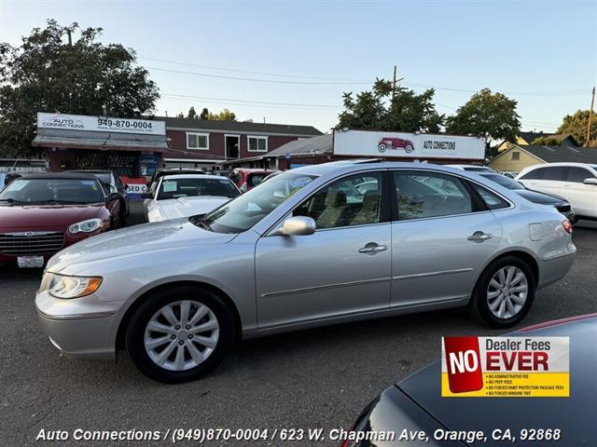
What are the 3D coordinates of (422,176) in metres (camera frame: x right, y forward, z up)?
(1.16, 3.86, 0.44)

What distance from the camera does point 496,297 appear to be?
3.97 meters

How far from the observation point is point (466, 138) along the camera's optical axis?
29219mm

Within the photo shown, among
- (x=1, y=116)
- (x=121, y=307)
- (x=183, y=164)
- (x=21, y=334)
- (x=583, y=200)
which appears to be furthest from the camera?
(x=183, y=164)

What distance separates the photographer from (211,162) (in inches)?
1519

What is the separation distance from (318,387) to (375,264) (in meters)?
1.08

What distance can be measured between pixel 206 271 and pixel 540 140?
61.6 meters

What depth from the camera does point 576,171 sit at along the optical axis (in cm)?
1098

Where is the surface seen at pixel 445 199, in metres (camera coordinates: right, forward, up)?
(1.39, 3.88, 0.22)

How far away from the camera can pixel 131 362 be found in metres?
3.35

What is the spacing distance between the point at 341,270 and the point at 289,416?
1168 millimetres

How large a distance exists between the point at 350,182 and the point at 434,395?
90.3 inches

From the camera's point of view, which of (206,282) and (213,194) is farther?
(213,194)

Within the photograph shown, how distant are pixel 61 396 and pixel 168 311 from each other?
931 millimetres

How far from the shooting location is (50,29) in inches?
1174

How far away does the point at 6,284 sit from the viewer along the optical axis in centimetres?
559

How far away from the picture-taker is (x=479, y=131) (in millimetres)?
44594

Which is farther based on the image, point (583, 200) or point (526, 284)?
point (583, 200)

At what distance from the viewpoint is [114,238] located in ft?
11.5

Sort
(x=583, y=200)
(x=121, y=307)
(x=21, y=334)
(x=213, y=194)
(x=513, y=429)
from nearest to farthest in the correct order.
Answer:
(x=513, y=429) → (x=121, y=307) → (x=21, y=334) → (x=213, y=194) → (x=583, y=200)

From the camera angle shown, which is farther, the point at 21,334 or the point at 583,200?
the point at 583,200

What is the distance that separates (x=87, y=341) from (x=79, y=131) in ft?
75.3

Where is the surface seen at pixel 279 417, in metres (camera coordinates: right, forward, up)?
(-0.12, 2.65, -1.25)
